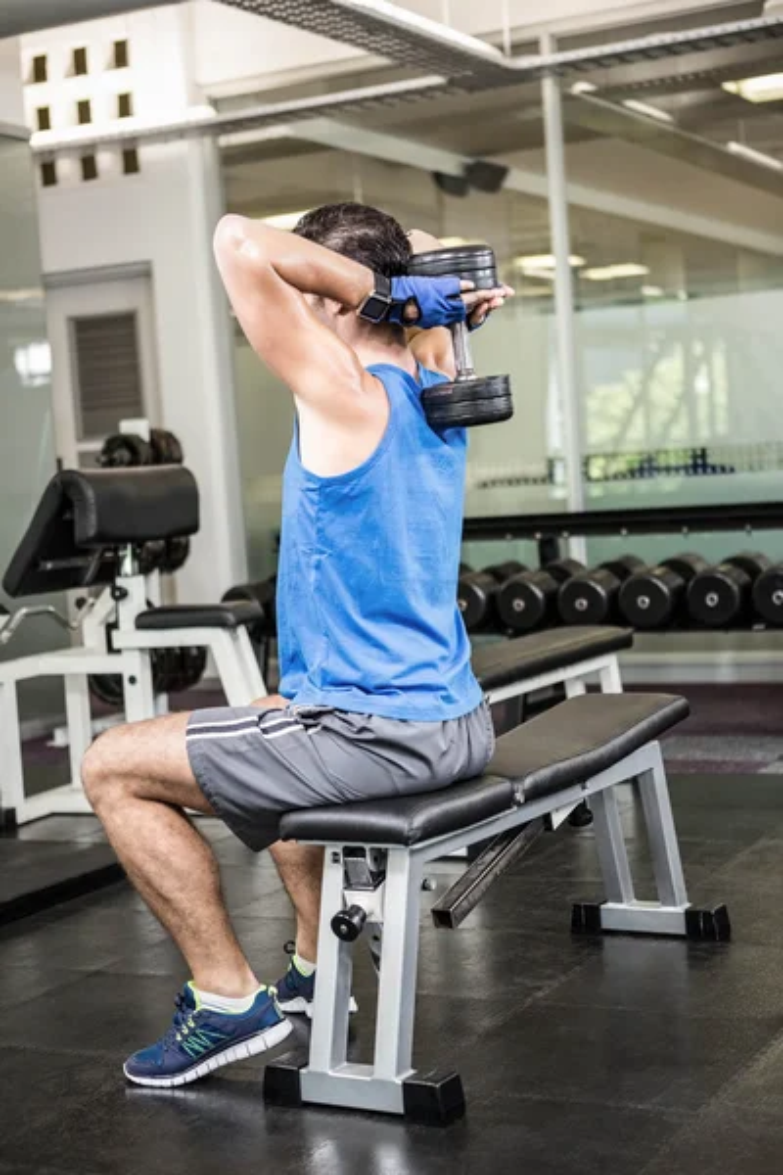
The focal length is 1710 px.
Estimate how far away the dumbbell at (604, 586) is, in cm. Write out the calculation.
Edges: (557, 594), (642, 566)
Physical size ~ 30.3 cm
Apparent size = sqrt((642 - 557)**2 + (594 - 566)**2) = 89 px
Distance = focal length * physical size / apparent size = 1710 * 30.3 / 89 = 582.2 cm
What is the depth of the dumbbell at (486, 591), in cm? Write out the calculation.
Edges: (491, 565), (491, 631)
Physical size ~ 22.9 cm
Apparent size = 631 - 565 = 66 px
Distance = focal length * physical size / apparent size = 1710 * 22.9 / 66 = 593.3 cm
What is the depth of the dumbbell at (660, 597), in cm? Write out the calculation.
Edges: (624, 622), (703, 561)
Physical size ~ 33.1 cm
Apparent size = sqrt((703 - 624)**2 + (622 - 561)**2) = 100 px
Distance = focal length * physical size / apparent size = 1710 * 33.1 / 100 = 566.0 cm
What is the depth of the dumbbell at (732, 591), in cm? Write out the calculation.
Edges: (692, 624), (769, 562)
Physical size ~ 32.3 cm
Apparent size = sqrt((769 - 692)**2 + (624 - 562)**2) = 99 px
Distance = focal length * physical size / apparent size = 1710 * 32.3 / 99 = 557.9 cm
